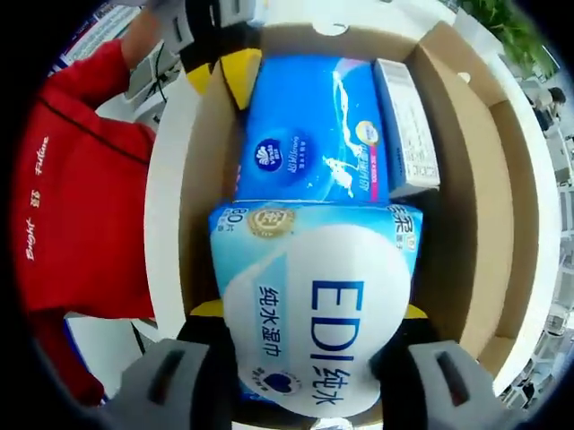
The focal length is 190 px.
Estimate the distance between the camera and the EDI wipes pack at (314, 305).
around 0.06 metres
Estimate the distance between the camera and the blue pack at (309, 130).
around 0.11 metres
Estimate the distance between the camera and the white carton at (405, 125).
around 0.10 metres
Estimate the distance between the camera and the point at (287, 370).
around 0.06 metres
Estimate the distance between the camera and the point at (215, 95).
around 0.09 metres
